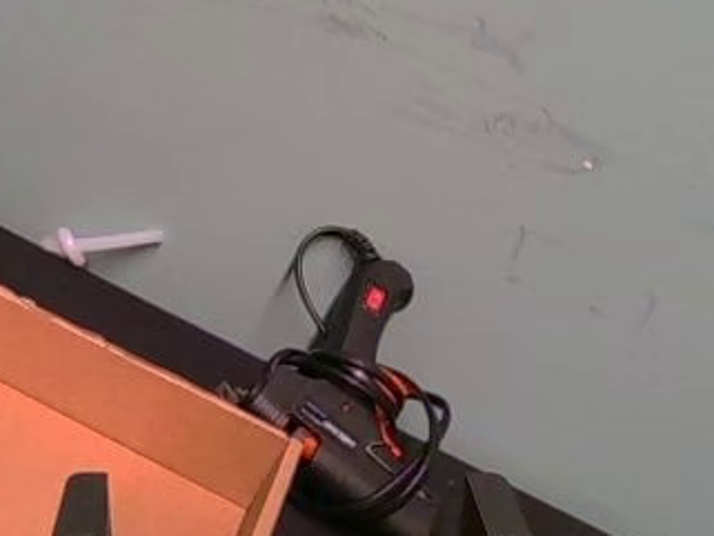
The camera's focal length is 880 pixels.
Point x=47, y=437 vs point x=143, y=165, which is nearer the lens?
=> point x=47, y=437
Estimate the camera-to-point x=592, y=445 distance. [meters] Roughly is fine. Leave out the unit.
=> 0.42
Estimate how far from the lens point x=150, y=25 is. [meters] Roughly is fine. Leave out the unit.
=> 0.39
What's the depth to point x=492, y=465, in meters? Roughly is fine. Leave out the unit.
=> 0.44
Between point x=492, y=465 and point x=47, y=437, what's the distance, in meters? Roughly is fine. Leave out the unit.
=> 0.22
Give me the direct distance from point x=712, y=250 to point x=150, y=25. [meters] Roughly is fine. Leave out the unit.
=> 0.26
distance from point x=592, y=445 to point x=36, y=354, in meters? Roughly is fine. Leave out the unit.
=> 0.26
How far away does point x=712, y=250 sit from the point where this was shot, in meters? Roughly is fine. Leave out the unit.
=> 0.38
